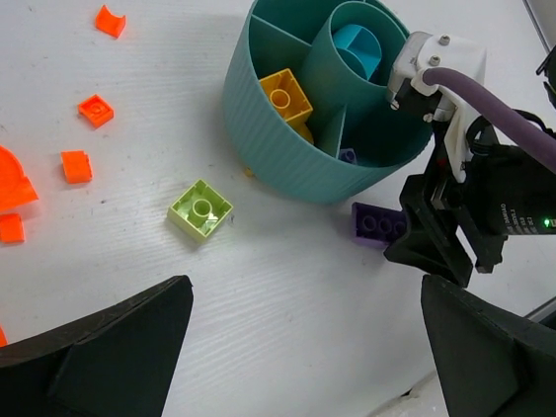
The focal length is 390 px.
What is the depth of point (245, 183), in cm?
30.8
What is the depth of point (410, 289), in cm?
35.5
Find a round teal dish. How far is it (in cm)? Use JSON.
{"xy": [367, 117], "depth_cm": 27.2}
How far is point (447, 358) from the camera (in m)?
0.121
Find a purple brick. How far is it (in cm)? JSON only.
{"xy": [378, 226], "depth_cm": 32.5}
